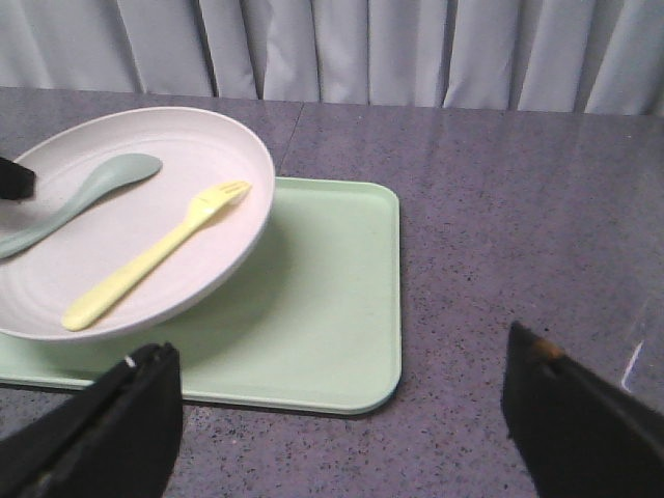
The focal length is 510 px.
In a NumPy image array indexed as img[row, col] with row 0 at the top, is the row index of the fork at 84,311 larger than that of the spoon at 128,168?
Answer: yes
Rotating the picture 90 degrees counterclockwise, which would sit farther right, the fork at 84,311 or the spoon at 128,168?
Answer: the fork
